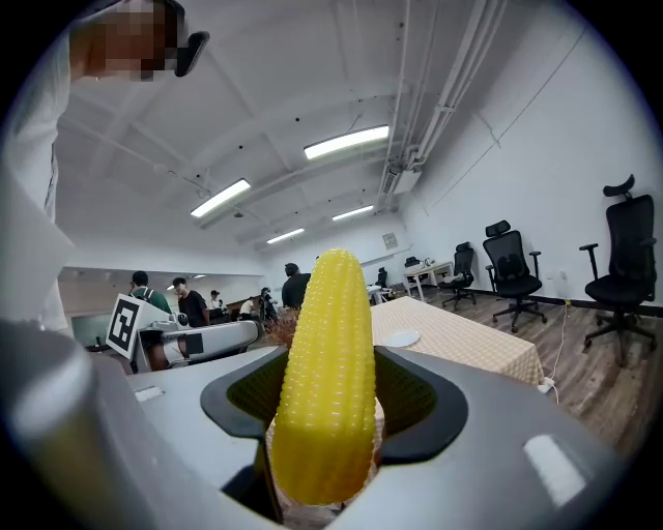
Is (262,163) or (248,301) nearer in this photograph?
(262,163)

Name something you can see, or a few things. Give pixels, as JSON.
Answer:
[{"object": "corn cob", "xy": [325, 362]}]

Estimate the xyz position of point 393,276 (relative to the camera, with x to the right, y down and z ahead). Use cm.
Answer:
(217.8, 34.5, 526.9)

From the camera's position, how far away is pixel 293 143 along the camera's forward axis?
227.0 cm

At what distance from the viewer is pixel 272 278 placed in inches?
225.15

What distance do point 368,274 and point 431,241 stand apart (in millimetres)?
2372

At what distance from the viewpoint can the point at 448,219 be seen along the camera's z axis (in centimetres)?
275.1

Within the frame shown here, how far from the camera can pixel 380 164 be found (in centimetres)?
321.6

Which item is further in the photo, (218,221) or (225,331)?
(218,221)

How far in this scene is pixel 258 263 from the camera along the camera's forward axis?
5355mm

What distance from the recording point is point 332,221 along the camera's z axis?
524.6cm

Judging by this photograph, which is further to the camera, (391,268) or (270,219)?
(391,268)

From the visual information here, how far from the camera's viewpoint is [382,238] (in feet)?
17.592

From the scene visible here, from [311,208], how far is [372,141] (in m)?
2.427

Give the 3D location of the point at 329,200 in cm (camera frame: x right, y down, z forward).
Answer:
(-3.5, -190.1, 423.0)

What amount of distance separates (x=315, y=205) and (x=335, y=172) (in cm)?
138.4

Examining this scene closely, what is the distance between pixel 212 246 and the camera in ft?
11.490

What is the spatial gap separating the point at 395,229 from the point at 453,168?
327.5 centimetres
